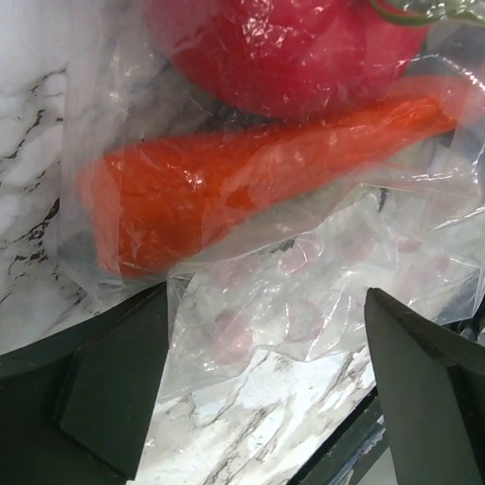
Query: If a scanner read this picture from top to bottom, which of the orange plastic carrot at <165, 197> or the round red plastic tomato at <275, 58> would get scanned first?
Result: The round red plastic tomato.
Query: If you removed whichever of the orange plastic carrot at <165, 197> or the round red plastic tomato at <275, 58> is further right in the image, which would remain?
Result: The orange plastic carrot.
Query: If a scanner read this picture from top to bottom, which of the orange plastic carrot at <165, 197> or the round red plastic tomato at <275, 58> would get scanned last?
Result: The orange plastic carrot.
